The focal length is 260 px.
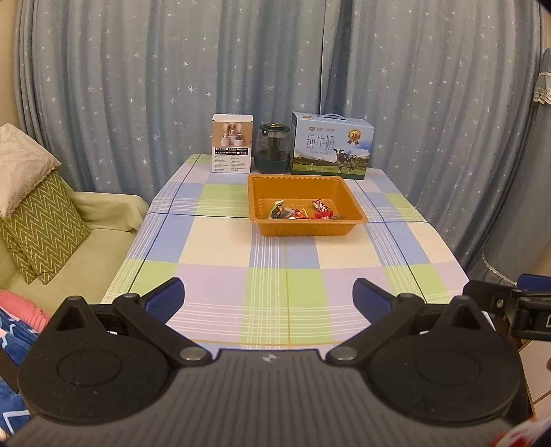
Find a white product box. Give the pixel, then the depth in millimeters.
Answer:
(231, 148), 821 millimeters

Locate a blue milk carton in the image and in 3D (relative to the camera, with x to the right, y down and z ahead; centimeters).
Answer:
(331, 150), at (21.6, -22.8, 83.8)

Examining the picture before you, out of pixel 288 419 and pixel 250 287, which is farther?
pixel 250 287

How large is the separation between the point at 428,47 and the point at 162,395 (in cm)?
124.4

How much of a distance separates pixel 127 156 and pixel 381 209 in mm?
1097

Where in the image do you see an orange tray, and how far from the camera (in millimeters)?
(300, 187), 721 millimeters

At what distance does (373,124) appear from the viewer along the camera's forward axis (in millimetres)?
970

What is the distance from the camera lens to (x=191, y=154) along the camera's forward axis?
42.00 inches

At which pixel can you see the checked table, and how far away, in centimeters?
[220, 241], 57.0 centimeters

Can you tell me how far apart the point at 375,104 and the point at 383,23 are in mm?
363

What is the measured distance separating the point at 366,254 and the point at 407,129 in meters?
0.74

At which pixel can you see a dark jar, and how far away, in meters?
(273, 149), 0.831 meters

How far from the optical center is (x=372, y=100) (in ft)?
3.02

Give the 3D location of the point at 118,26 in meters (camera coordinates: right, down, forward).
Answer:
(-0.632, -0.807, 0.710)

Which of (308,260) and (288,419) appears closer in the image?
(288,419)

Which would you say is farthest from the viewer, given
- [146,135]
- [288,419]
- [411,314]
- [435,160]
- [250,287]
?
[435,160]

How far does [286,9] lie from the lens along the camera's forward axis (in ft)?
2.45

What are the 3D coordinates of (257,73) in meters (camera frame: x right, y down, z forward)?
(-0.044, -0.572, 0.901)

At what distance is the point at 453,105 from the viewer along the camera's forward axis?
0.91 m

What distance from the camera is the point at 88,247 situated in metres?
0.93

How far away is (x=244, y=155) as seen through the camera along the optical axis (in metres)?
0.84

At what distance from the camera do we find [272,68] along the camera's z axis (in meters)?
0.92
